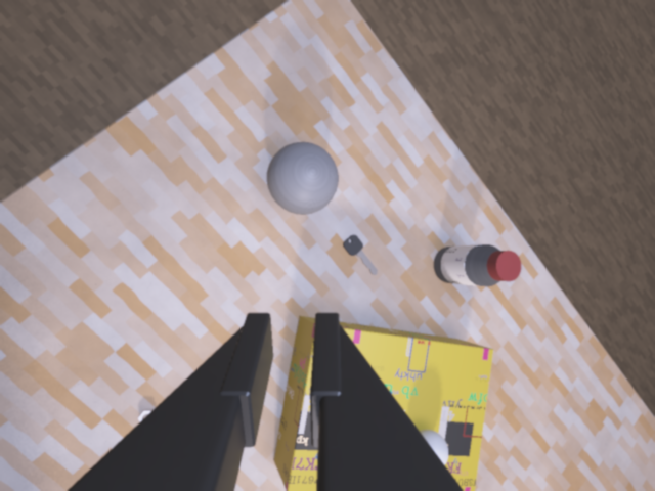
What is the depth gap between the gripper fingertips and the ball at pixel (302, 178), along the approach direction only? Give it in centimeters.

26.1 centimeters along the approach axis.

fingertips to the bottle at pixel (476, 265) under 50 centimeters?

yes

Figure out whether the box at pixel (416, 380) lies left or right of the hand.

It's right for the box at pixel (416, 380).

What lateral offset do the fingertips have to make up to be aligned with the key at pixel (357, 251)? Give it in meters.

About 0.038 meters right.

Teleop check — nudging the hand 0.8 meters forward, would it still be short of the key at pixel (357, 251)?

no

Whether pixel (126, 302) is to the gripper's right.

no

